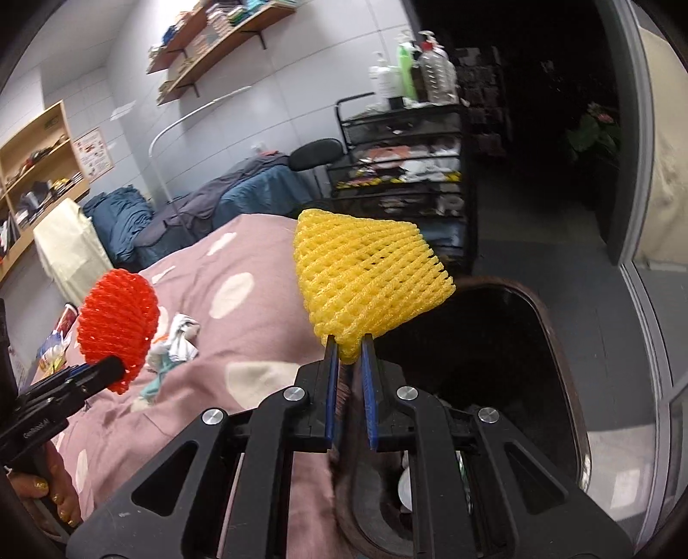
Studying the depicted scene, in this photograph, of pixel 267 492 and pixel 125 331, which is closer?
pixel 267 492

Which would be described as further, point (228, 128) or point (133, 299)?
point (228, 128)

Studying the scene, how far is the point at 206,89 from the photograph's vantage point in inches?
48.21

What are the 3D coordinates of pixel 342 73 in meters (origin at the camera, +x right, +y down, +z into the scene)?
(-0.032, -0.933, 0.948)

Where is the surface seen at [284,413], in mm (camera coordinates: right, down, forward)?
(-19, 39, 68)

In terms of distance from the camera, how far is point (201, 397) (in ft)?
0.604

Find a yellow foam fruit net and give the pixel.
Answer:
[370, 283]

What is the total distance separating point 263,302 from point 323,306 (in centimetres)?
18.0

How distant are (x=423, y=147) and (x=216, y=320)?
605mm

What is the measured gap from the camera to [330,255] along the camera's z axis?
5.56 inches

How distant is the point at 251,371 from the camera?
19.6 cm

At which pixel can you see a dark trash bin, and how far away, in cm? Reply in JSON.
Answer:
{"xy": [551, 342], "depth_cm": 20.0}

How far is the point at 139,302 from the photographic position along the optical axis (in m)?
0.146

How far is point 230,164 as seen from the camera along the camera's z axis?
5.238 ft

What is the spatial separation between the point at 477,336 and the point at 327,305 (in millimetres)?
294

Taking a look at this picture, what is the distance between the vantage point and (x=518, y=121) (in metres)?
2.188

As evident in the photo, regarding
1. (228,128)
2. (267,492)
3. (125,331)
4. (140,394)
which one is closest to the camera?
(267,492)

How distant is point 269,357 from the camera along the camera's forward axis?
0.228m

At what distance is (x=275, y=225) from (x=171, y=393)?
323 mm
